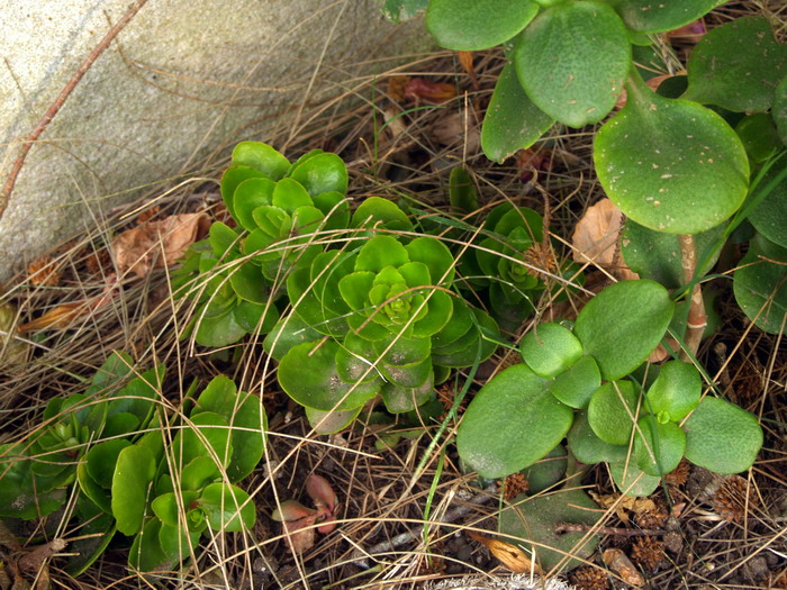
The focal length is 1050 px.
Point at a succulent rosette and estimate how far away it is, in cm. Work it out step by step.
Pixel: (376, 328)
Endpoints: (279, 369), (454, 295)
Size in the image = √((454 - 279)² + (369 - 295)²) = 190 px
True size ≈ 6.5 cm
Depth = focal length · true size / size in the image = 1050 · 6.5 / 190 = 35.9 cm
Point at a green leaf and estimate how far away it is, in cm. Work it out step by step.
Pixel: (671, 163)
Endpoints: (607, 123), (738, 207)
Size in the image = √((738 - 607)² + (207 - 123)²) = 156 px
True size ≈ 4.6 cm
Depth = focal length · true size / size in the image = 1050 · 4.6 / 156 = 31.0 cm
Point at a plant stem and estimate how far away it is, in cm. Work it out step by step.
Pixel: (695, 299)
Endpoints: (688, 234), (689, 361)
Size in the image = √((689 - 688)² + (361 - 234)²) = 127 px
True size ≈ 4.2 cm
Depth = focal length · true size / size in the image = 1050 · 4.2 / 127 = 34.7 cm
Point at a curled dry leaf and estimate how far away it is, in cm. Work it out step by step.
Pixel: (157, 242)
Endpoints: (116, 261), (209, 219)
Size in the image = √((209 - 116)² + (261 - 219)²) = 102 px
True size ≈ 4.5 cm
Depth = focal length · true size / size in the image = 1050 · 4.5 / 102 = 46.3 cm
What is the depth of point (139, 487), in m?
0.36
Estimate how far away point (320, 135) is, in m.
0.48
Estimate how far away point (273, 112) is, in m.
0.48
